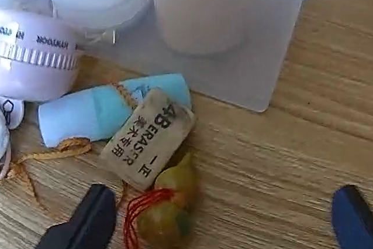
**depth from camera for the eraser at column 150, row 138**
14.7 centimeters

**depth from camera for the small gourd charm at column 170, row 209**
12.5 centimeters

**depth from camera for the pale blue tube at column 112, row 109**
15.8 centimeters

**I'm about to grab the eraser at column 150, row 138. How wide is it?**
2.4 centimeters

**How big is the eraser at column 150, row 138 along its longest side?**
4.0 centimeters

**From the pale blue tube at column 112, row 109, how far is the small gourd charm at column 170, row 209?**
5.7 centimeters

